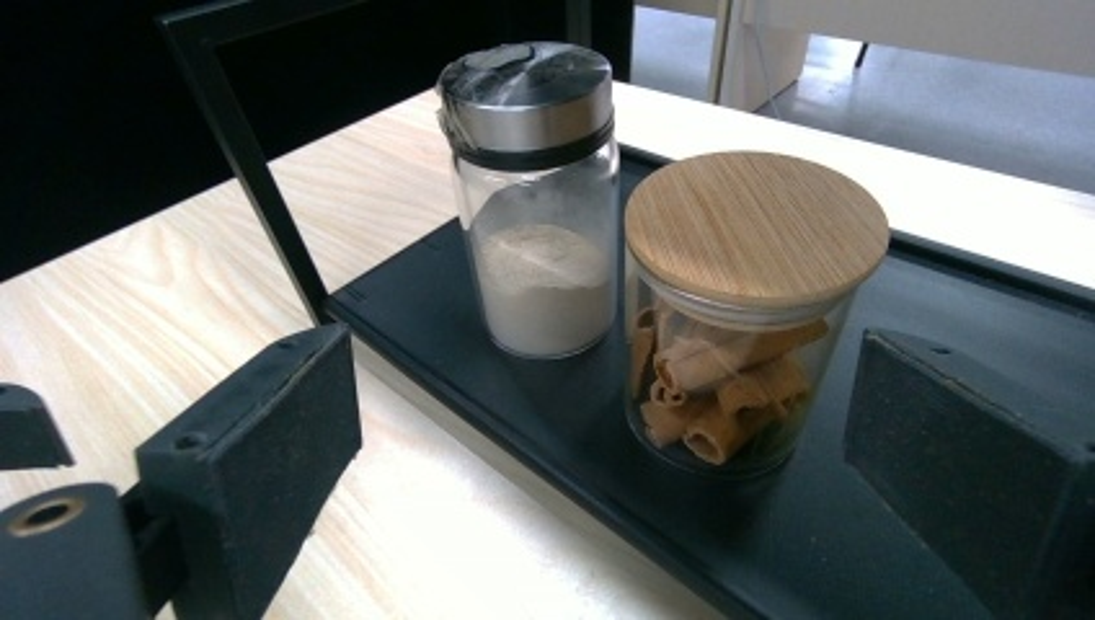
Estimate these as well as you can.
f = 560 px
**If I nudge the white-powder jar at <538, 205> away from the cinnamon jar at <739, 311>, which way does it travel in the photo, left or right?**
left

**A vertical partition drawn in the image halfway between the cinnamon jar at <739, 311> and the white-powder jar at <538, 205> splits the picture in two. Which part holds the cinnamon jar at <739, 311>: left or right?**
right

